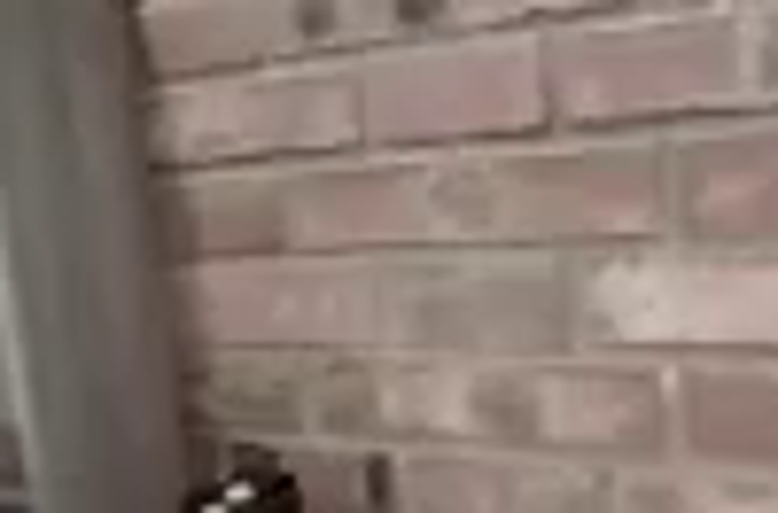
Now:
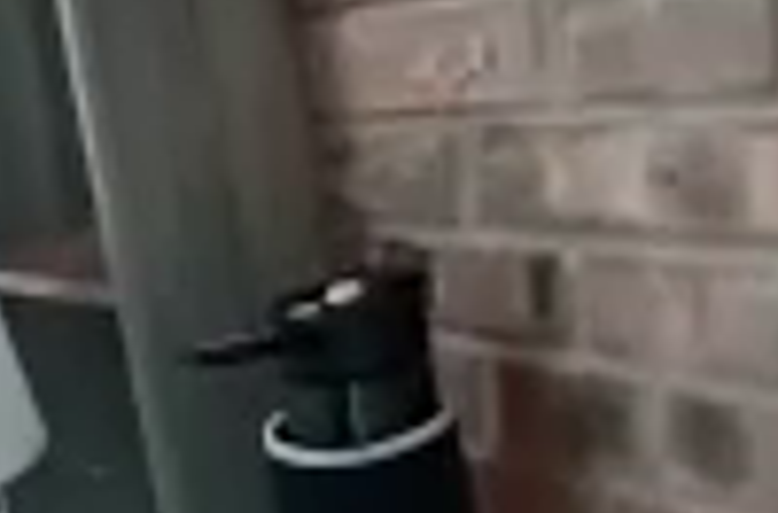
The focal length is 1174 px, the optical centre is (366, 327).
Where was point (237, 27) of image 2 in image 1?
[120, 273]
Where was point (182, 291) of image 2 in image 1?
[84, 491]
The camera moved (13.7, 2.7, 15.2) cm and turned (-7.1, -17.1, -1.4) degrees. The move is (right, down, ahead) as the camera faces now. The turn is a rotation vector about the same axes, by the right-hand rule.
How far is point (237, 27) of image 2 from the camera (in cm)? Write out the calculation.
In image 1: (120, 273)
Lens distortion: small
With the camera's turn undone = (120, 273) rotated by (7.1, 17.1, 1.4) degrees = (477, 125)
Disparity in x = 477 - 237 = 240 px
Pixels from centre = 477 - 366 = 111 px
Depth = (focal length · move right - pixels from centre · move ahead) / disparity = (1174 · 13.7 - 111 · 15.2) / 240 = (16083.8 - 1687.2) / 240 = 14396.6 / 240 = 60.0 cm
